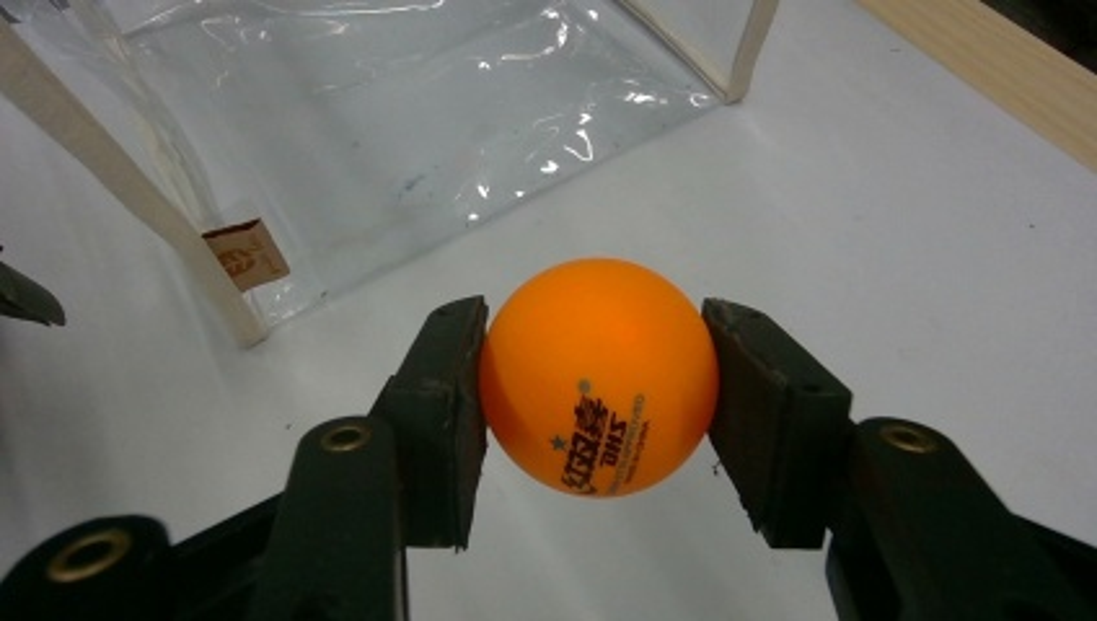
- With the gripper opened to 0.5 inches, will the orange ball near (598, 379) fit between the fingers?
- No
